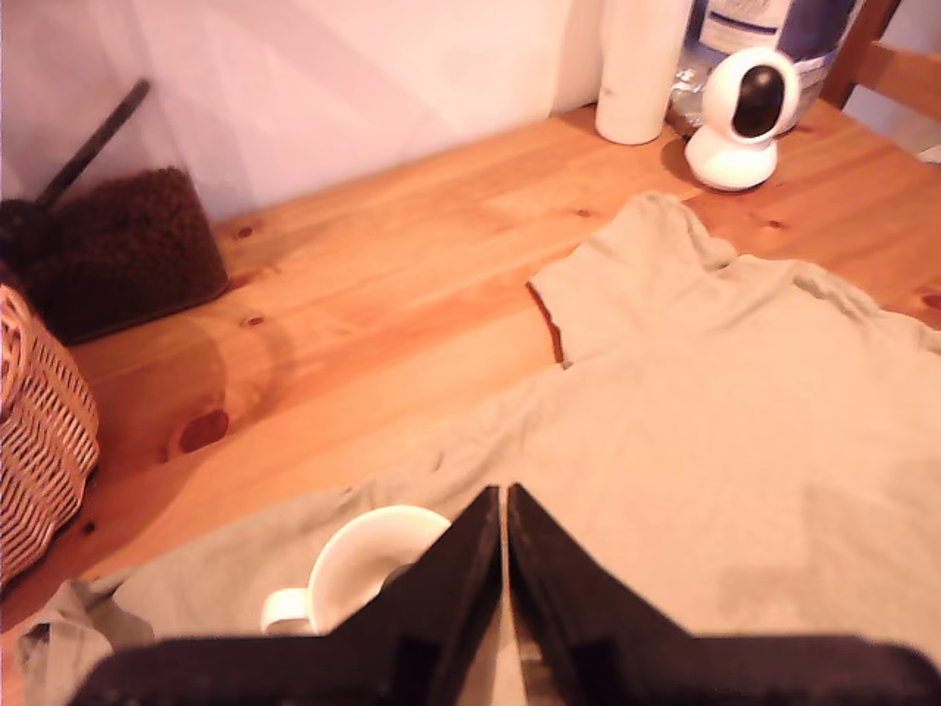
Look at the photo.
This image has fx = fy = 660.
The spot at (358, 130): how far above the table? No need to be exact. roughly 2 in
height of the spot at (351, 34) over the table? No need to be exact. roughly 5 in
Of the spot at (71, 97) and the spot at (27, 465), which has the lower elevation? the spot at (27, 465)
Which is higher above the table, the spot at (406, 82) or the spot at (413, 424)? the spot at (406, 82)
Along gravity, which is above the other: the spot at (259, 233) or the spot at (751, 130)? the spot at (751, 130)
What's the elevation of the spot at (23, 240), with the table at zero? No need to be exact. roughly 4 in
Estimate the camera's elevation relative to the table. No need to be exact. roughly 16 in
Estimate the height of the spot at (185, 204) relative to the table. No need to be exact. roughly 3 in
